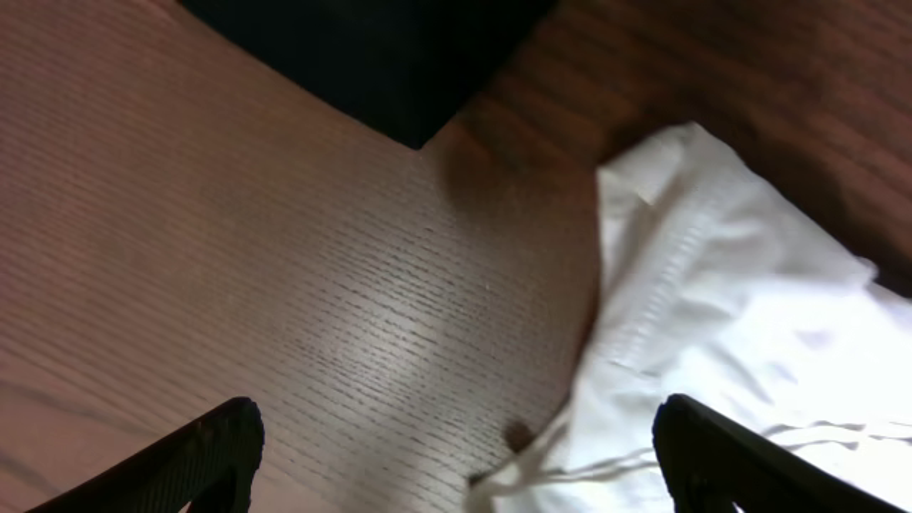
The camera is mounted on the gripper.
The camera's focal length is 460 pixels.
To be in line with the white fabric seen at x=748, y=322, the fingertips should slide 0.112 m right.
Along where the gripper points, the separation between its tips and the white fabric is 0.077 m.
